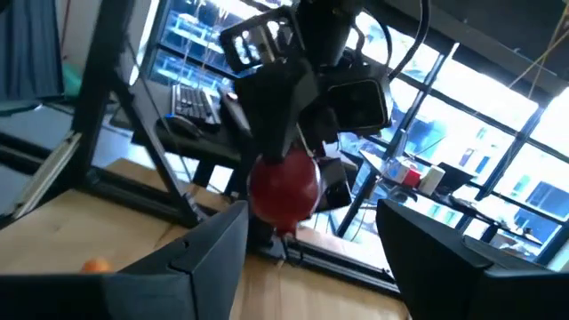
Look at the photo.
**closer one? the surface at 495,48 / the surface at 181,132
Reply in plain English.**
The surface at 495,48 and the surface at 181,132 differ in depth, and the closer of them is the surface at 181,132.

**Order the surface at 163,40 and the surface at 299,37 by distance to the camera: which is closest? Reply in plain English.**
Looking at the surface at 163,40 and the surface at 299,37, the camera sits closer to the surface at 299,37.

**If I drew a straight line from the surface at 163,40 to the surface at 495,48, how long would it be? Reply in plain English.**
The segment joining the surface at 163,40 and the surface at 495,48 has a length of 3.96 m.

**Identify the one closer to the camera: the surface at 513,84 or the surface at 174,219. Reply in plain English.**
Of the two, the surface at 513,84 and the surface at 174,219, the one nearest the camera is the surface at 174,219.

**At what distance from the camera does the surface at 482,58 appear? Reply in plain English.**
The surface at 482,58 appears at a camera distance of 3.60 m.

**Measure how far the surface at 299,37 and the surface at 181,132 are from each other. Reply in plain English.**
The real-world distance between the surface at 299,37 and the surface at 181,132 is approximately 0.68 m.

